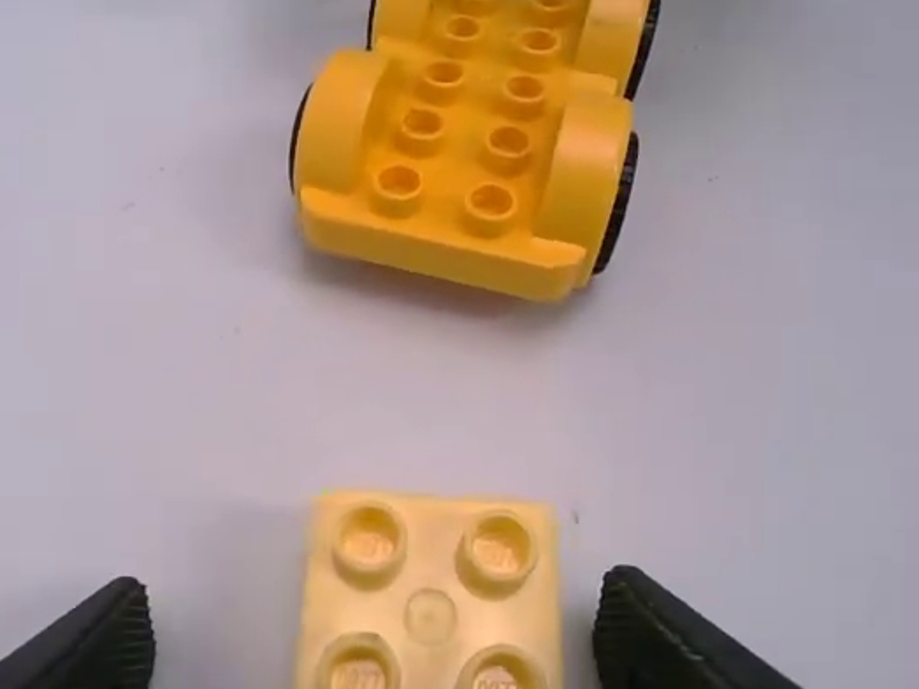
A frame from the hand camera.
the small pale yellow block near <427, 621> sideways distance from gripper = right: 0.6 cm
